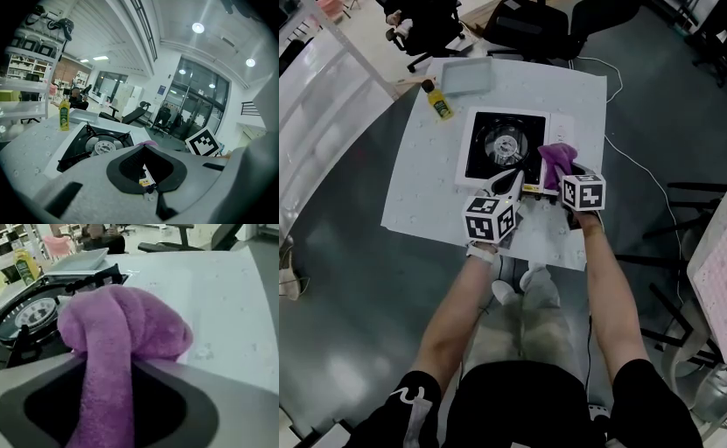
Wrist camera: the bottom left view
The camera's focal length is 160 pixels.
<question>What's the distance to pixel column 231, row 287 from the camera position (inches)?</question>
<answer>It's about 11.3in away.</answer>
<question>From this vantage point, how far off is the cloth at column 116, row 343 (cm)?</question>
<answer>About 8.9cm.</answer>
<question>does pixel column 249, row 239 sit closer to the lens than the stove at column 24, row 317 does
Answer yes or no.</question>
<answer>no</answer>
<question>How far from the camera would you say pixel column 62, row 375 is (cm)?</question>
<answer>7.8cm.</answer>
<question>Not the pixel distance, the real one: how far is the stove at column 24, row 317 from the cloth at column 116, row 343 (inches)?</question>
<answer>My estimate is 7.7in.</answer>
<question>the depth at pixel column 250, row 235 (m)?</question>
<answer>2.029m, roughly.</answer>
